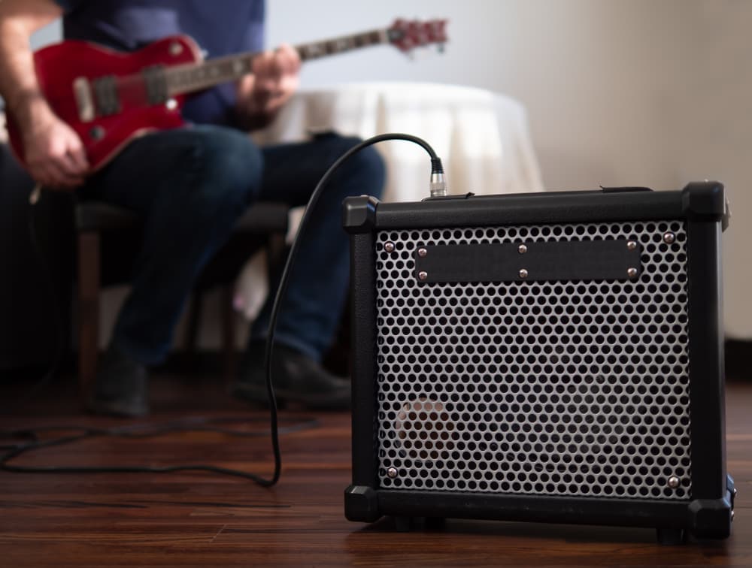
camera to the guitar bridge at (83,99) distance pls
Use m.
2.637

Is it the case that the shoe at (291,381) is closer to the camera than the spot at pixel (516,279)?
no

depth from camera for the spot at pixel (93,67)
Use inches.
104.9

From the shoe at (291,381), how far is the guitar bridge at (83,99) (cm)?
73.4

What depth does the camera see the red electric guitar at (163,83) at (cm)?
270.6

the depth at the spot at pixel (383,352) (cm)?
151.2

